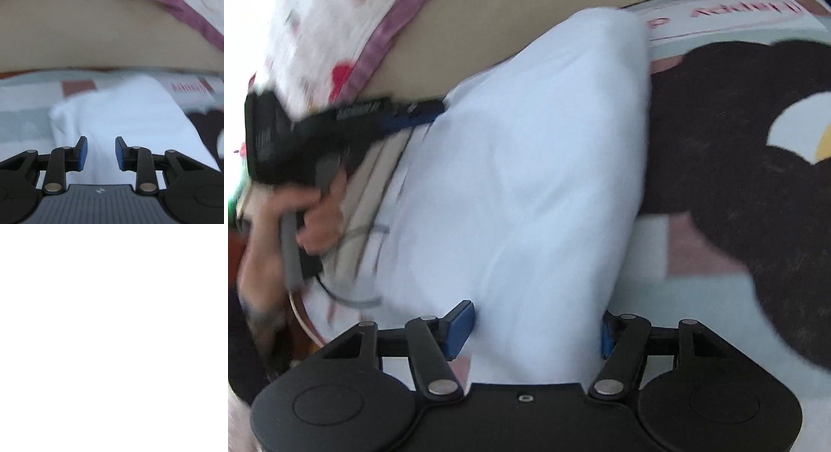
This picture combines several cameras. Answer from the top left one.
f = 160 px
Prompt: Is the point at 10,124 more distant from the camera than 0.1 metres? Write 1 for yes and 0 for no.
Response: 1

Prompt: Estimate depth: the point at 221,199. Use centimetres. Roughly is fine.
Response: It's 5 centimetres away.

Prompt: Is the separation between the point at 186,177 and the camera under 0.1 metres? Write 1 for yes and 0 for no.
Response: 1

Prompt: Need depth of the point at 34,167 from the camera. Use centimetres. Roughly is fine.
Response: Looks like 8 centimetres.

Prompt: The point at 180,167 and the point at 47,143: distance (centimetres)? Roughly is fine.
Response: roughly 23 centimetres

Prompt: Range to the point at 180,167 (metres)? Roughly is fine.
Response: 0.08 metres, roughly.

